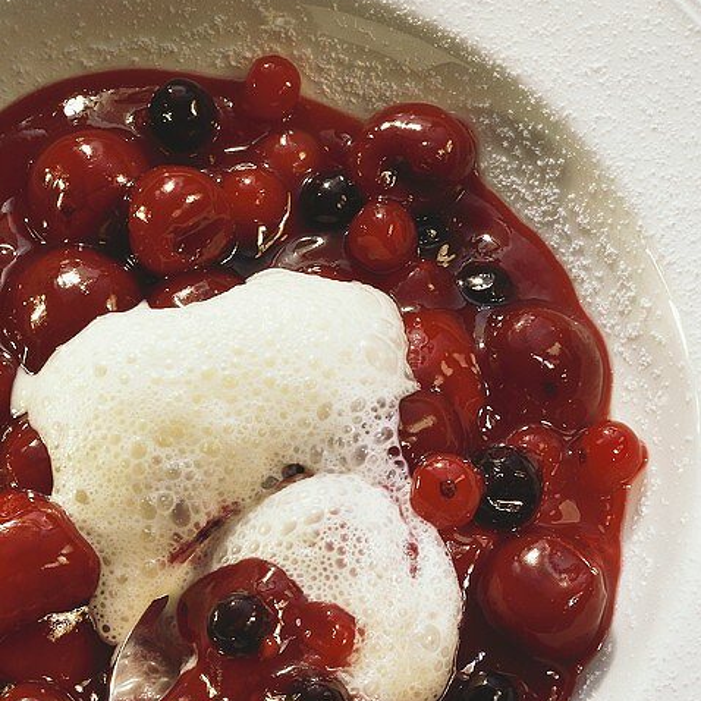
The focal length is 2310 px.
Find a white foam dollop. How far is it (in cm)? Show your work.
Pixel: (213, 418)
Edges: (54, 496), (401, 324)
Span in the image = √((401 − 54)² + (496 − 324)²) = 387 px
Physical span ≈ 5.7 cm
Depth = focal length × physical span / span in the image = 2310 × 5.7 / 387 = 34.0 cm
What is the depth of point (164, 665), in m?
0.345
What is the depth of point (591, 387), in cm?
35.6
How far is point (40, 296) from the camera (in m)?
0.351
